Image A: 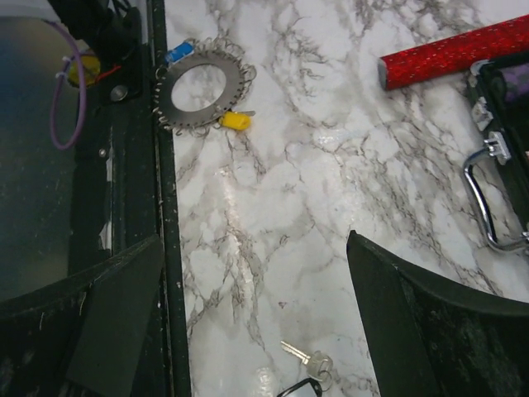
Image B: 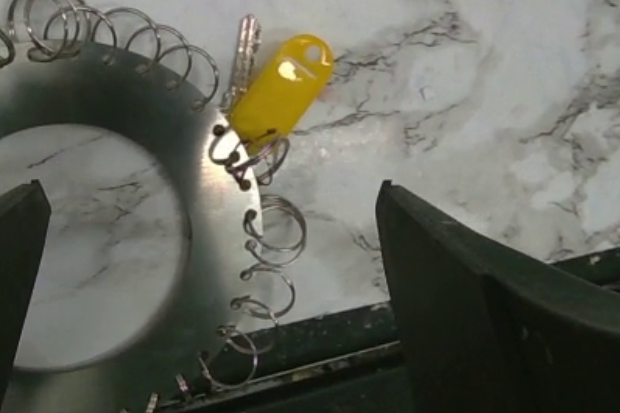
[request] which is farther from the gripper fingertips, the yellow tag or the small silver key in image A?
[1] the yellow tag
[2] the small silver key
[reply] 1
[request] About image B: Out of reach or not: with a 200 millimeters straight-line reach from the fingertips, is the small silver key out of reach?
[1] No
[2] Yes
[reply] 1
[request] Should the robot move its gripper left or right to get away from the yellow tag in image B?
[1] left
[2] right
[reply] 1
